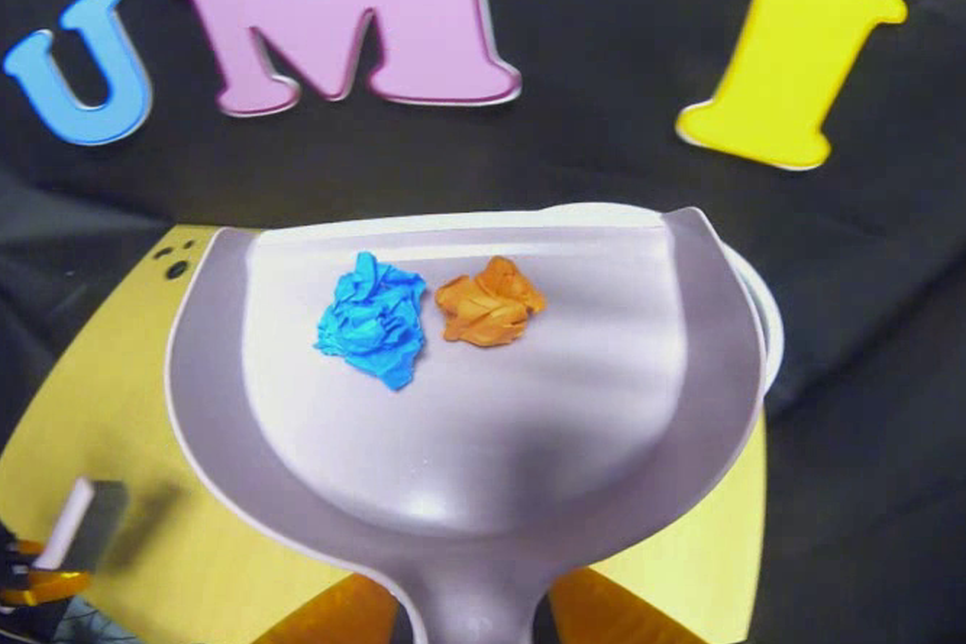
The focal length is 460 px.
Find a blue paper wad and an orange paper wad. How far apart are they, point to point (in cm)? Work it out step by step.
Blue paper wad: pixel (374, 320), depth: about 17.5 cm
Orange paper wad: pixel (490, 301), depth: about 17.8 cm
Offset in the image plane: about 4.5 cm
Depth offset = 17.8 - 17.5 = 0.3 cm
Total distance = sqrt(offset in the image plane^2 + depth offset^2) = sqrt(4.5^2 + 0.3^2) = 4.5 cm
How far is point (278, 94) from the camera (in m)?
0.413
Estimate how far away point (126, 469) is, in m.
0.389
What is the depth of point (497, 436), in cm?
16.1
